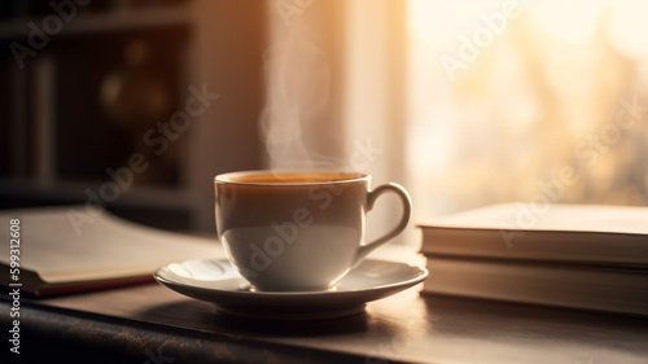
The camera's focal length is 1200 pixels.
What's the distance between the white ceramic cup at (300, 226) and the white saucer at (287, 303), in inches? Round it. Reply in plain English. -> From the white ceramic cup at (300, 226) to the white saucer at (287, 303) it is 2 inches.
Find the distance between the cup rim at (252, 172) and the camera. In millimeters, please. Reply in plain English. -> The cup rim at (252, 172) sits 706 millimeters from the camera.
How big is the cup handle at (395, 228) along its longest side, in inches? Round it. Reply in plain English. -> The physical length of the cup handle at (395, 228) comes to roughly 2 inches.
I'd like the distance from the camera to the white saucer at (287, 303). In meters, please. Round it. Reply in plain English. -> The camera sees the white saucer at (287, 303) at a depth of 0.61 meters.
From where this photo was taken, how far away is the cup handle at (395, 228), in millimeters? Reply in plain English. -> The camera is separated from the cup handle at (395, 228) by 673 millimeters.
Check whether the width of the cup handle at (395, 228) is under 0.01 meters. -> nope
